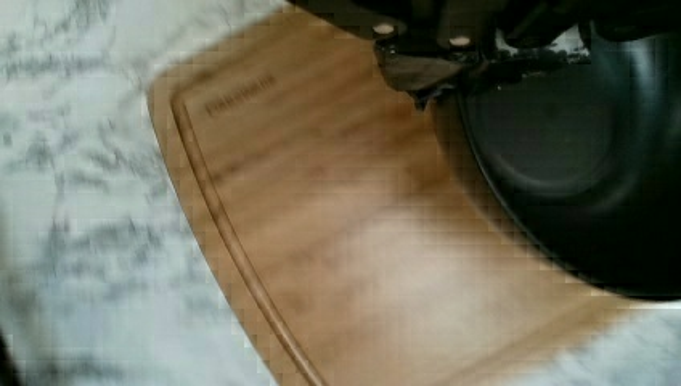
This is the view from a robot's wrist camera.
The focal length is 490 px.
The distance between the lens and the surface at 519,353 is 319mm.
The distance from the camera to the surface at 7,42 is 350mm.
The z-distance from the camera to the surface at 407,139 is 324mm.
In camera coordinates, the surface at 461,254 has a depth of 321mm.
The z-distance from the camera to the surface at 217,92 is 324mm.
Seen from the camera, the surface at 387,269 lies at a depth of 321mm.
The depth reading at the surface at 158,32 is 347mm.
